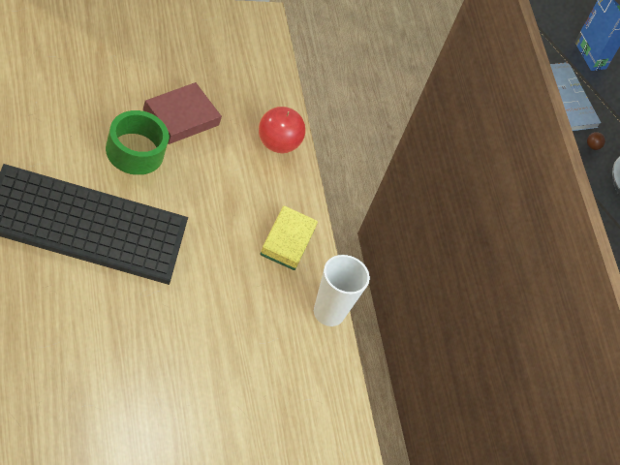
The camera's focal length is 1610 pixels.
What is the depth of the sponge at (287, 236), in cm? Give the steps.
Real size ≈ 6.2 cm
Endpoints: (272, 229), (307, 246)
Size in pixels = √((307 − 272)² + (246 − 229)²) = 39 px
Distance = focal length × real size ÷ size in pixels = 1610 × 6.2 ÷ 39 = 255.9 cm
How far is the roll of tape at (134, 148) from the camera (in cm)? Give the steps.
Real size ≈ 10.5 cm
Endpoints: (128, 172), (145, 111)
Size in pixels = √((145 − 128)² + (172 − 111)²) = 63 px
Distance = focal length × real size ÷ size in pixels = 1610 × 10.5 ÷ 63 = 268.3 cm
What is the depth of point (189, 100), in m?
2.68
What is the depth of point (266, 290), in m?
2.52
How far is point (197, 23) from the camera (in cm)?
281.9
